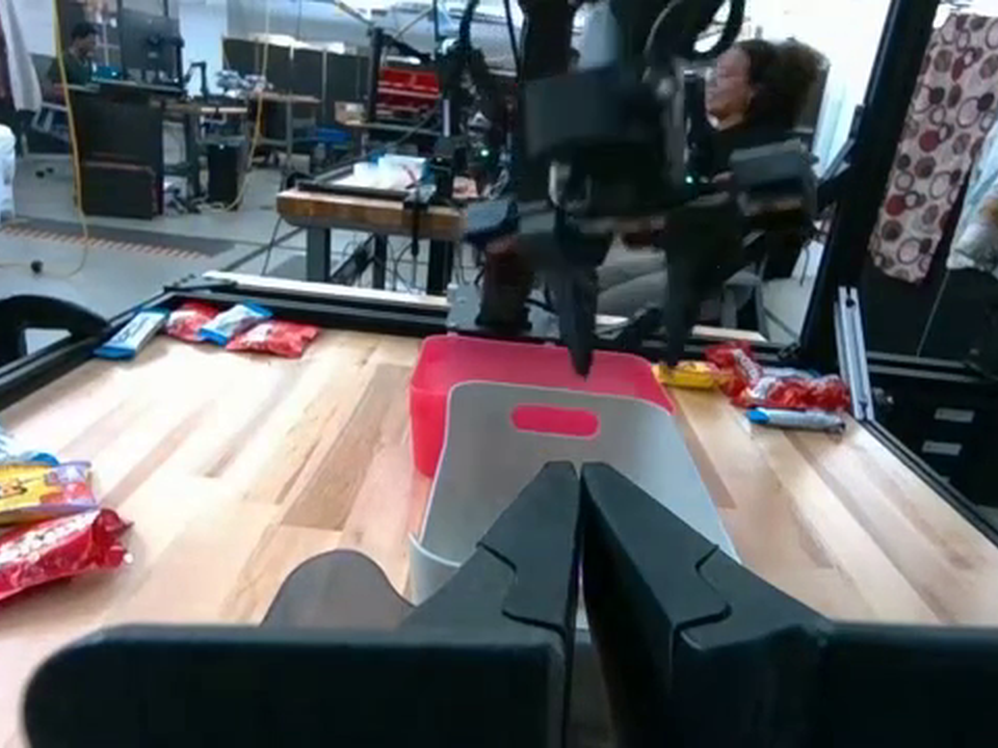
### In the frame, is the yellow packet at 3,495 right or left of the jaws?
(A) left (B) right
A

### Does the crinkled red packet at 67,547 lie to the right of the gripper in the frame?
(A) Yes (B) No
B

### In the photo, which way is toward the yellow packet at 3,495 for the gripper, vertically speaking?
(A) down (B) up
A

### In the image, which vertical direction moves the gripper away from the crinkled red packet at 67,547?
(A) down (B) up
B

